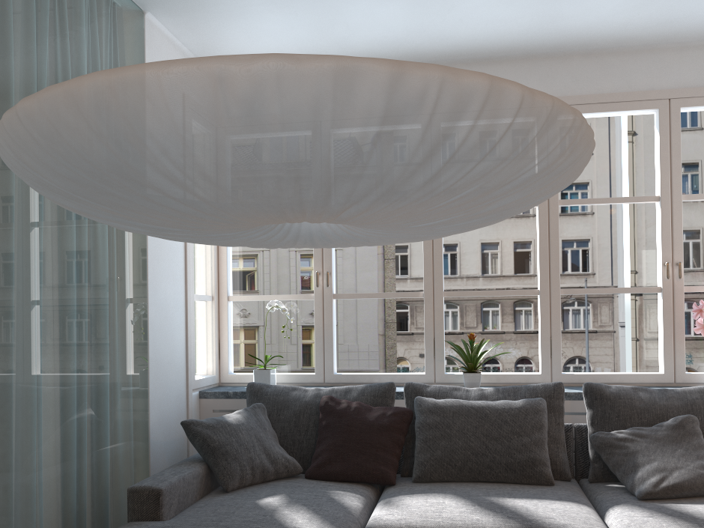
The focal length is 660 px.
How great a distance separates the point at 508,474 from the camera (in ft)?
9.89

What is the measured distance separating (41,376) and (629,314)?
25837 millimetres

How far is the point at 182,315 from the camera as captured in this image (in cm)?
373

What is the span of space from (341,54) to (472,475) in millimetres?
2510

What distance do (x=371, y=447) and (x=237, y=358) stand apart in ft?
203

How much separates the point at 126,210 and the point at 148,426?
6.76ft

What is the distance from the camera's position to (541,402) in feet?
10.5

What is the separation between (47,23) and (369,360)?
191ft

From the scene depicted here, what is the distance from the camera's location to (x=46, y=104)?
1211 millimetres

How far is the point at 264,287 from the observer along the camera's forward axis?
63.7 m

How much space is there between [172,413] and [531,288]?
181 ft

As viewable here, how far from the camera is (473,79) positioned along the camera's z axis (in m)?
1.16

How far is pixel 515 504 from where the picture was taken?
2.68 meters

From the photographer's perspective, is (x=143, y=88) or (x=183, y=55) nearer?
(x=143, y=88)

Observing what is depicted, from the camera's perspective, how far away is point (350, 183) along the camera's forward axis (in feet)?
4.25

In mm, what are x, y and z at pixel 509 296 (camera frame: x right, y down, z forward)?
(13648, 2864, 57103)

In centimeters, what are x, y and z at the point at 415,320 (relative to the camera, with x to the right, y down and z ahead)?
(578, 514, 6019)

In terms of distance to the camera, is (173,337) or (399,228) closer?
(399,228)

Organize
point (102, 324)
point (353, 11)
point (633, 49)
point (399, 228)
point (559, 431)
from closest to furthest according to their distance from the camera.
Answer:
point (399, 228), point (102, 324), point (559, 431), point (353, 11), point (633, 49)

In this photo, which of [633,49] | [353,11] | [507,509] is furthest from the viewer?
[633,49]

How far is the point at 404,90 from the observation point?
44.2 inches

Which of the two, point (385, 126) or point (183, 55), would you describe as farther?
point (183, 55)

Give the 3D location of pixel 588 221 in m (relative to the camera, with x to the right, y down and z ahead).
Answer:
(19.47, -3.49, 54.75)
